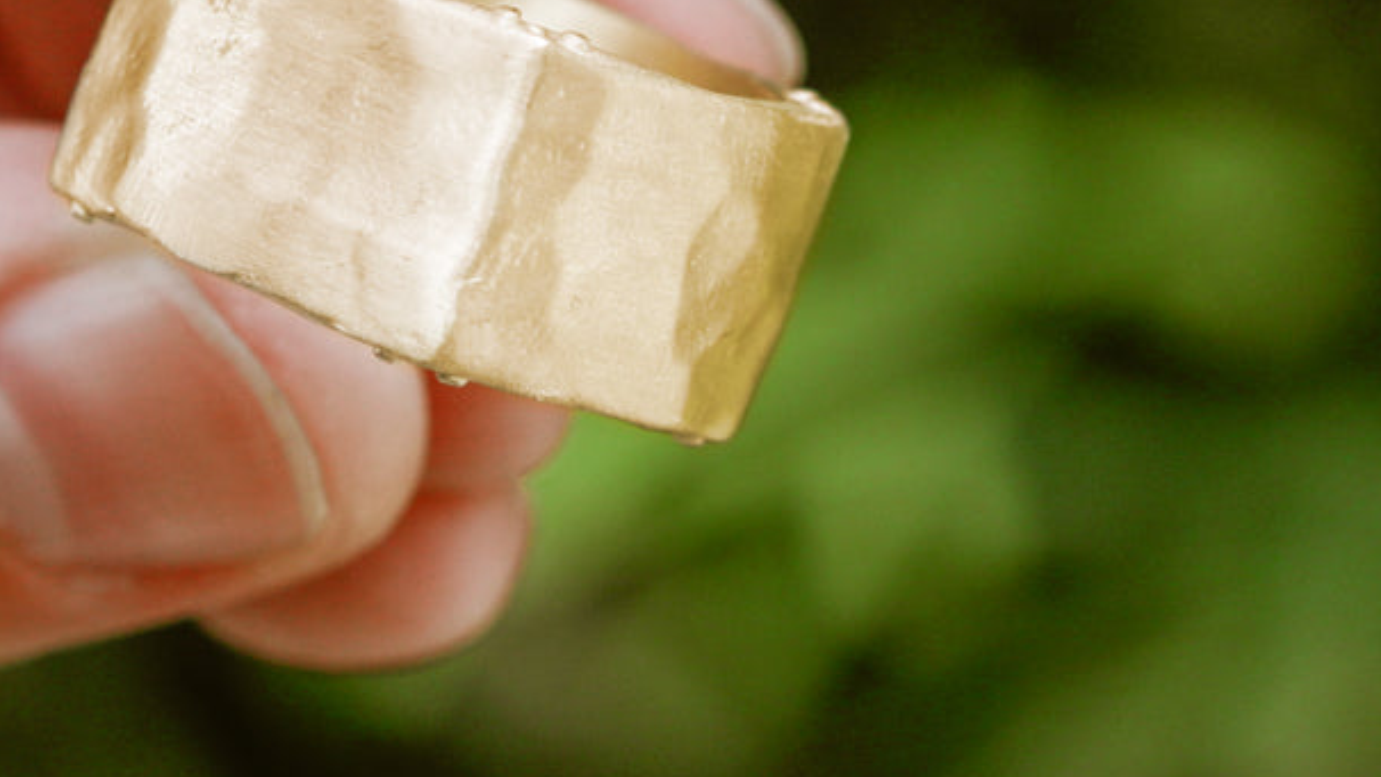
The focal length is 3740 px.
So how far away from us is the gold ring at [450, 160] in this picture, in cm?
11.0
